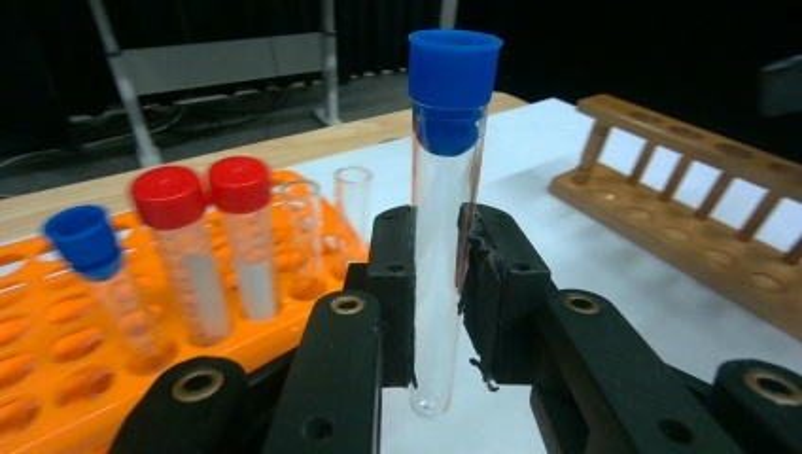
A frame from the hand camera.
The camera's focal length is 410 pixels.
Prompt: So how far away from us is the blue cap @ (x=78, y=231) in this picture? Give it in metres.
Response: Close to 0.114 metres.

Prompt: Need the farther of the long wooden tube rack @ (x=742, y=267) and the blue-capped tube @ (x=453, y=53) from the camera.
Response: The long wooden tube rack sits farther back.

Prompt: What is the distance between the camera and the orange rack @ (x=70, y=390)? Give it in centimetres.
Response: It's roughly 14.8 centimetres from the lens.

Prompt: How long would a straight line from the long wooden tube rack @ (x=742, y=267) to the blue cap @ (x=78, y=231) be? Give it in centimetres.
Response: It's about 36.7 centimetres.

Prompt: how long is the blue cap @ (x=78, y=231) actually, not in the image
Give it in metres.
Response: It's about 0.023 metres long.

